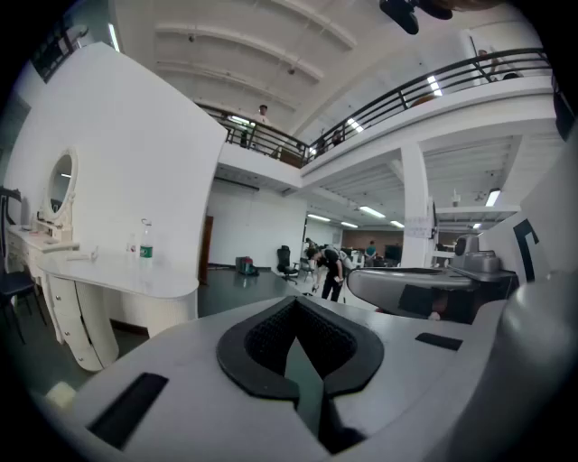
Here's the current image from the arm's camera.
(1) What depth does the camera see the surface at (314, 228) at?
Solution: Around 5.65 m.
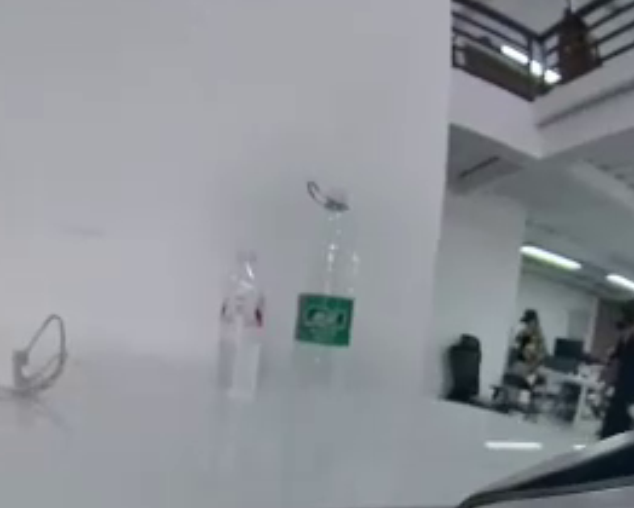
(2) What depth does the camera see the surface at (531, 332) at?
Solution: Around 4.27 m.
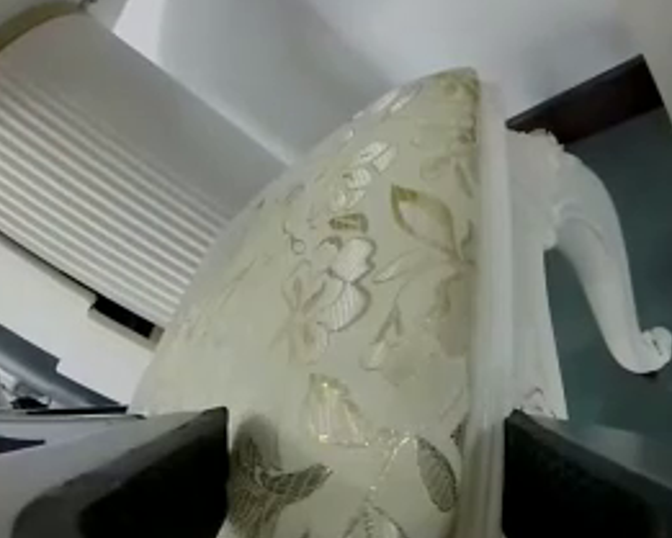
(3) What depth does the camera see the surface at (493, 1) at?
Solution: Around 0.46 m.
